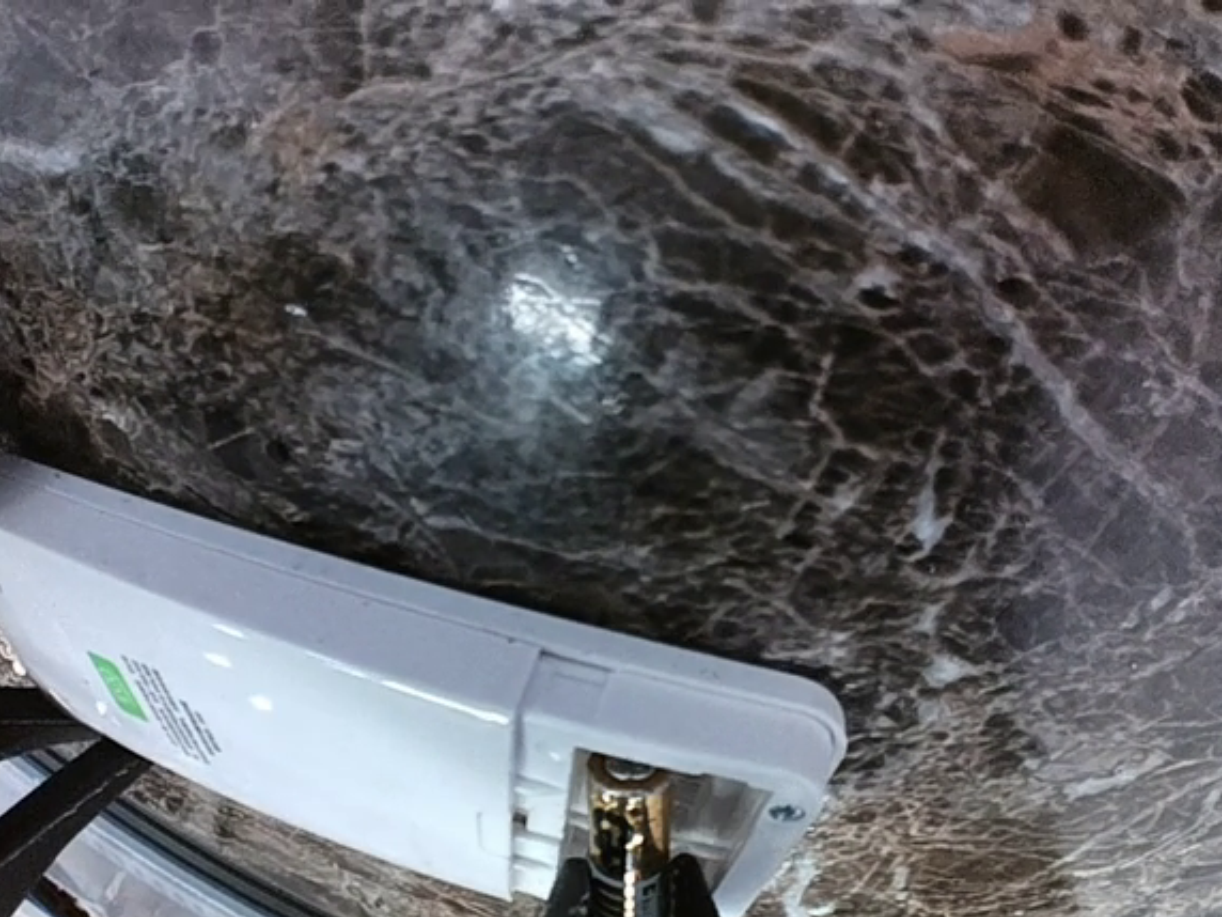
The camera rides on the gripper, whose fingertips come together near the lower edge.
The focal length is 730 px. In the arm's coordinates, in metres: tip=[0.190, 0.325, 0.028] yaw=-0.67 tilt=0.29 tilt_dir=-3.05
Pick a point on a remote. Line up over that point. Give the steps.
Remote: at (327, 717)
Where the gripper would land: (627, 886)
Offset right in the picture ≈ -0.035 m
Offset up in the picture ≈ 0.032 m
Picture right, in the arm's axes = (cos(yaw), sin(yaw)) = (cos(-0.67), sin(-0.67)) = (0.784, -0.621)
Picture up, in the arm's axes = (-sin(yaw), cos(yaw)) = (0.621, 0.784)
Move = offset right × picture right + offset up × picture up = -0.035 × (0.784, -0.621) + 0.032 × (0.621, 0.784) = (-0.008, 0.047) m
New position = tip + move = (0.190, 0.325) + (-0.008, 0.047) = (0.182, 0.372) m
Distance to move = √((-0.008)² + 0.047²) = 0.048 m
Lined up to begin with (within 0.02 m)? 0.048 ≥ 0.02, so no
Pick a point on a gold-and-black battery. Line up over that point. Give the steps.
Gold-and-black battery: at (629, 909)
Where the gripper would land: (627, 886)
Offset right in the picture ≈ 0.002 m
Offset up in the picture ≈ 0.009 m (measured parallel to the ground, though from here the point appears below the landing spot)
Picture right, in the arm's axes = (cos(yaw), sin(yaw)) = (cos(-0.67), sin(-0.67)) = (0.784, -0.621)
Picture up, in the arm's axes = (-sin(yaw), cos(yaw)) = (0.621, 0.784)
Move = offset right × picture right + offset up × picture up = 0.002 × (0.784, -0.621) + 0.009 × (0.621, 0.784) = (0.007, 0.006) m
New position = tip + move = (0.190, 0.325) + (0.007, 0.006) = (0.197, 0.331) m
Distance to move = √(0.007² + 0.006²) = 0.009 m
Lined up to begin with (within 0.02 m)? 0.009 < 0.02, so yes
